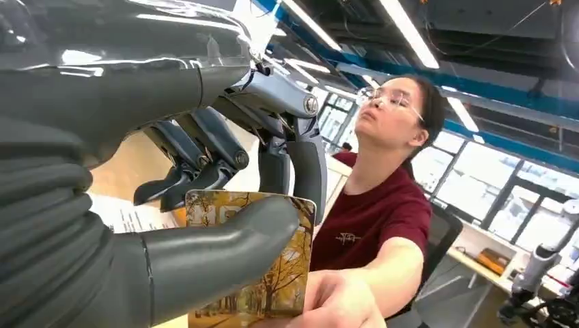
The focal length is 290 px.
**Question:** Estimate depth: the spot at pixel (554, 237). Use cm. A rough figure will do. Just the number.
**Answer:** 142

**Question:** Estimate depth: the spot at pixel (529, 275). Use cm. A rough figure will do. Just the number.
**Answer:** 146

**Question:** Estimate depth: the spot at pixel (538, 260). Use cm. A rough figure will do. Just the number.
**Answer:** 143

